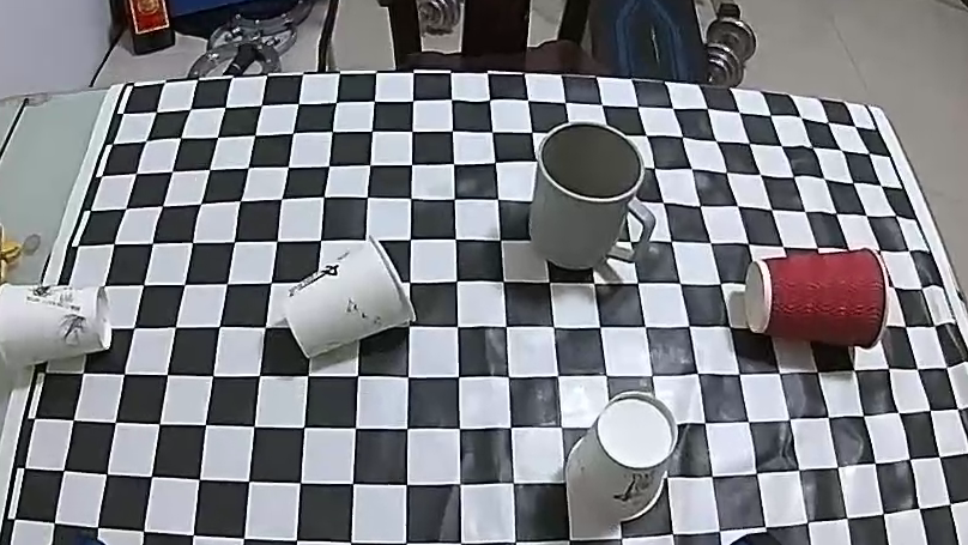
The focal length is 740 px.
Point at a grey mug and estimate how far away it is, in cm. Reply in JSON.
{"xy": [590, 171], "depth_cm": 57.2}
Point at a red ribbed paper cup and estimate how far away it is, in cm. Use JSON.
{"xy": [816, 296], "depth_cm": 51.3}
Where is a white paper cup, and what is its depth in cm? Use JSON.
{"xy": [44, 324], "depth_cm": 51.9}
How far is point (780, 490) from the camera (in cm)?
49.8
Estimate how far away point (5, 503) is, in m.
0.50
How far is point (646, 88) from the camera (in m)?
0.71
